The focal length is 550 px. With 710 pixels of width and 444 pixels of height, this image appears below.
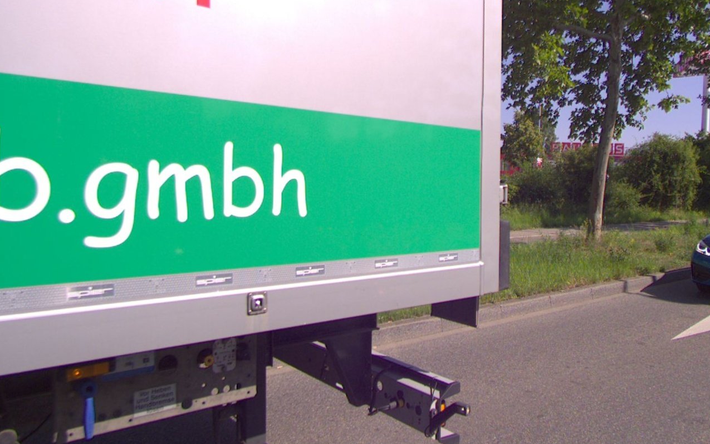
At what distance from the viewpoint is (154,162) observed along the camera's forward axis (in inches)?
55.3

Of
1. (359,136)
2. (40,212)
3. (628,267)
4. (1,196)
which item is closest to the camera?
(40,212)

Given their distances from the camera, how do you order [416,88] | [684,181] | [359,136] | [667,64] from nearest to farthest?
[359,136]
[416,88]
[667,64]
[684,181]

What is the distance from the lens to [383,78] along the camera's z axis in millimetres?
1816

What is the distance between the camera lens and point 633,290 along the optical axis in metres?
8.21

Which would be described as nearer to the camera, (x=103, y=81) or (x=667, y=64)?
(x=103, y=81)

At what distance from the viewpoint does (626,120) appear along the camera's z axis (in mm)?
13271

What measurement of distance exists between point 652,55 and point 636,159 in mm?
18721

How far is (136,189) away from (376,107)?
76 cm

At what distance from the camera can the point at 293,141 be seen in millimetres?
1566

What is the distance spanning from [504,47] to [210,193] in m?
1.47

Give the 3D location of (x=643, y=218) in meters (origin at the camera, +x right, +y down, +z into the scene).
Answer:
(13.08, -0.20, 24.52)

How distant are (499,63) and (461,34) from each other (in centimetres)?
35

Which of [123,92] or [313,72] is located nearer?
[123,92]

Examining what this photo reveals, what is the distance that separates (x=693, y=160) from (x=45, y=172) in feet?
99.3

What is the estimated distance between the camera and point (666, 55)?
1278 cm

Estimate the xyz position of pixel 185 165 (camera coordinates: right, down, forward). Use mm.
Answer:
(-453, -148, 1496)

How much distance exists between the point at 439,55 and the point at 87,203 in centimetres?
120

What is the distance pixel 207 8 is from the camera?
1.44m

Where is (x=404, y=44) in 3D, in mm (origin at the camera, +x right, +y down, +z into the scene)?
(184, -633, 2007)

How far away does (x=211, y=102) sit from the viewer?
1459mm

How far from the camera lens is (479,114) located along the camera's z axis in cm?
227

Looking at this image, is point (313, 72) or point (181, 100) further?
point (313, 72)
